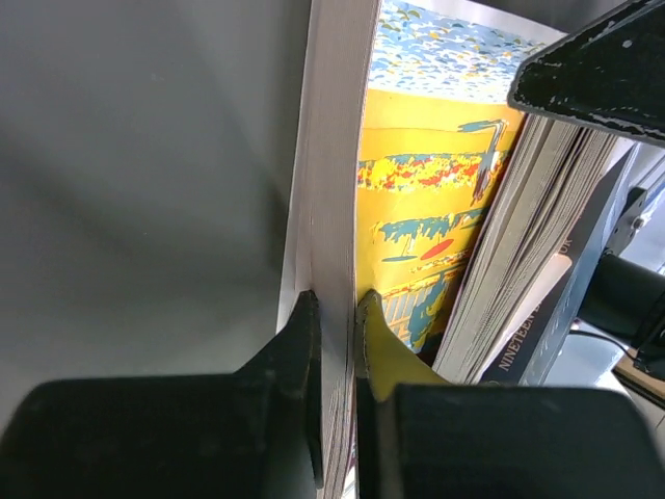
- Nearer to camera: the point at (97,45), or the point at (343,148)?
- The point at (97,45)
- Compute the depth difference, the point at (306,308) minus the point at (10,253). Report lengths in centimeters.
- 3.2 cm
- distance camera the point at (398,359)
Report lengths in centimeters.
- 8.5 cm
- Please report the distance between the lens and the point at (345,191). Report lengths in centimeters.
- 11.5 cm
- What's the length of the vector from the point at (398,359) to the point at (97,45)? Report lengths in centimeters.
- 9.0 cm
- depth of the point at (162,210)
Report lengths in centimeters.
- 10.7 cm
